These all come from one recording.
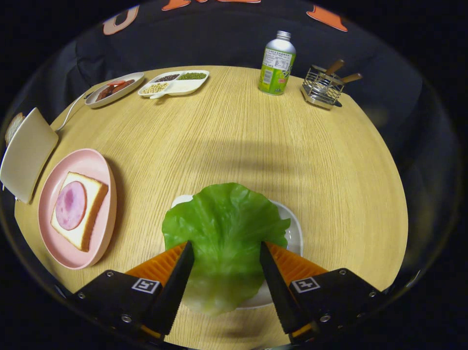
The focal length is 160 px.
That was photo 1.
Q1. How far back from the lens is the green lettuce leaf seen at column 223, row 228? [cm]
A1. 13.4 cm

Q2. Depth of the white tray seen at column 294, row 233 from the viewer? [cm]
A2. 15.4 cm

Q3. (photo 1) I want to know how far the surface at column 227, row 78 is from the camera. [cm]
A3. 34.6 cm

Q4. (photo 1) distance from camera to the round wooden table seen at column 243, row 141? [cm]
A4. 22.9 cm

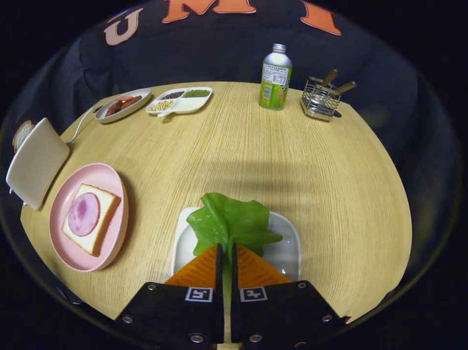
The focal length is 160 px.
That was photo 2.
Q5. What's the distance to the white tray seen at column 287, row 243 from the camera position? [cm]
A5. 15.9 cm

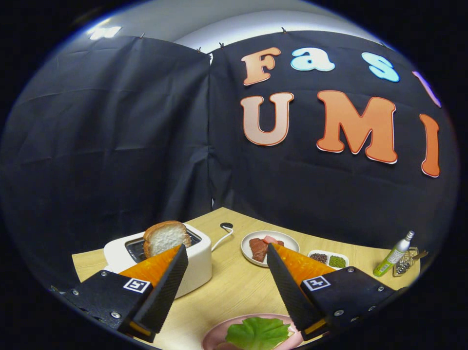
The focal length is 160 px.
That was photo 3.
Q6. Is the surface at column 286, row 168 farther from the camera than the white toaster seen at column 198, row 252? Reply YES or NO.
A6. YES

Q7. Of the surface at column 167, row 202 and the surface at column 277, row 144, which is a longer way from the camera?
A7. The surface at column 167, row 202

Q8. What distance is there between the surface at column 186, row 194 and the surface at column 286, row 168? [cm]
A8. 65.0 cm

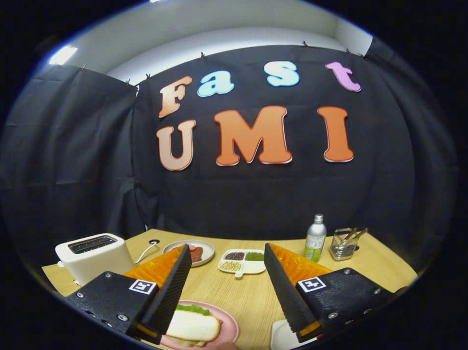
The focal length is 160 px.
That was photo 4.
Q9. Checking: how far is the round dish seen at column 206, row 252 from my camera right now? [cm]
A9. 53.5 cm

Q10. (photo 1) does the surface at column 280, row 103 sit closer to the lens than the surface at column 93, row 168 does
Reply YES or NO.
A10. NO

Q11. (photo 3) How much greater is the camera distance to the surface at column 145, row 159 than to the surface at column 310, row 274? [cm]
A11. 72.9 cm

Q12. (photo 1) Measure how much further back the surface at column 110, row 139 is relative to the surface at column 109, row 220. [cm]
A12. 9.4 cm

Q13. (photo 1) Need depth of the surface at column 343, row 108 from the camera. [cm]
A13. 32.3 cm

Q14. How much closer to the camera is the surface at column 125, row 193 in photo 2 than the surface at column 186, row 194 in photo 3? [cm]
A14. 83.1 cm

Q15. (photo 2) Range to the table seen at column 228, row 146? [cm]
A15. 26.4 cm

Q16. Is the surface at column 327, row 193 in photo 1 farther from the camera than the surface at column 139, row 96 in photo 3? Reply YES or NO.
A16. NO

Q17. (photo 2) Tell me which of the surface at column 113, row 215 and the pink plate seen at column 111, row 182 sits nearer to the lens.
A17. The surface at column 113, row 215

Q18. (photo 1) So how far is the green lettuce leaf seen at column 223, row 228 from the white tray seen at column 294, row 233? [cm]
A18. 8.0 cm

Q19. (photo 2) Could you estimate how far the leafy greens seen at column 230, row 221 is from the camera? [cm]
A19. 15.1 cm

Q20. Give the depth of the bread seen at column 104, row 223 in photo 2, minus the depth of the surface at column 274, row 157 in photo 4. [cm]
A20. -56.8 cm

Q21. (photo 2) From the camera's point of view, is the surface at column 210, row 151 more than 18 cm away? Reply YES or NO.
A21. YES

